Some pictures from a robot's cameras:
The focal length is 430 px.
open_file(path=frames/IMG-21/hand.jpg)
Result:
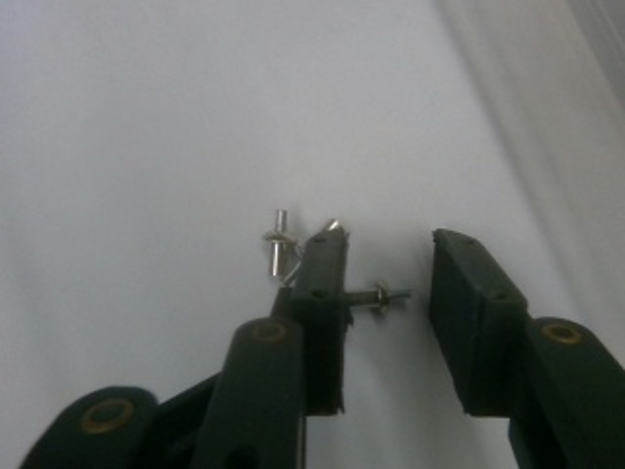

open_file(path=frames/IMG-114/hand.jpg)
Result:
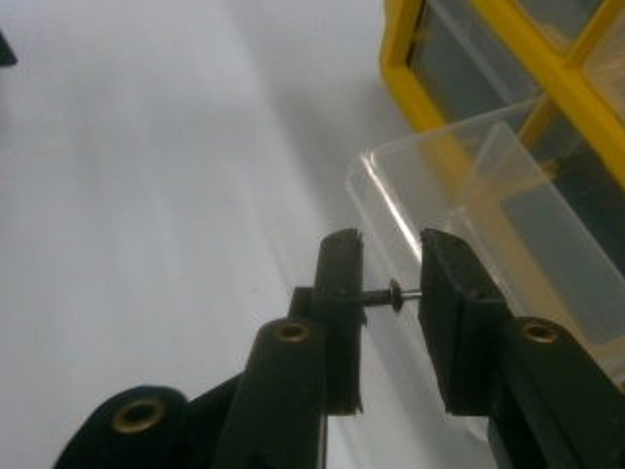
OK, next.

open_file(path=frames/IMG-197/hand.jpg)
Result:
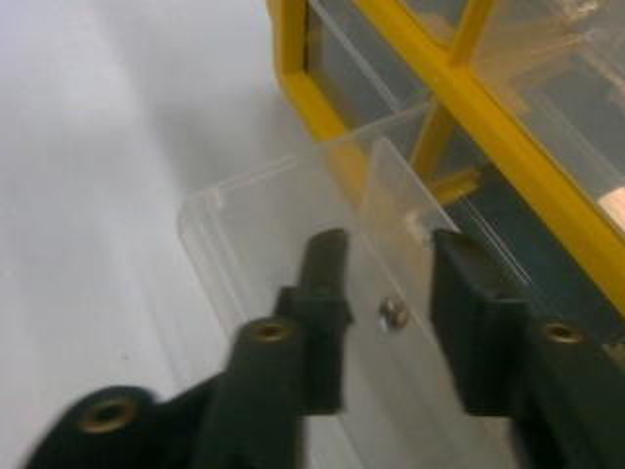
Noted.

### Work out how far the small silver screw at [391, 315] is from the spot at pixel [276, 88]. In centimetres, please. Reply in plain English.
The estimated distance from the spot at pixel [276, 88] to the small silver screw at [391, 315] is 18.4 centimeters.

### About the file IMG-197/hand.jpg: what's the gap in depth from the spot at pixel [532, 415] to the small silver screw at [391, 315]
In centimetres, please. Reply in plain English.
The distance from the camera to the small silver screw at [391, 315] minus the distance to the spot at pixel [532, 415] comes out to 16.3 centimeters.

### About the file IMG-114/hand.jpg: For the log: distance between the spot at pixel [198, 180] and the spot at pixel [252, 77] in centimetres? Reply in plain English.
Taking depth into account, the spot at pixel [198, 180] and the spot at pixel [252, 77] are 10.4 centimeters apart.

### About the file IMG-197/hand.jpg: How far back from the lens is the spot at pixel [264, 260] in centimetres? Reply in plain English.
The distance between the lens and the spot at pixel [264, 260] is 24.2 centimeters.

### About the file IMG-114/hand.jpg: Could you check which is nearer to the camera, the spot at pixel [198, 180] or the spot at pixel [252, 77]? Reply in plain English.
Comparing the spot at pixel [198, 180] and the spot at pixel [252, 77], the smaller distance from the camera belongs to the spot at pixel [198, 180].

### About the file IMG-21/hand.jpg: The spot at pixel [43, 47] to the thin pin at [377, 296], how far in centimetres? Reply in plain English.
The segment joining the spot at pixel [43, 47] and the thin pin at [377, 296] has a length of 11.9 centimeters.

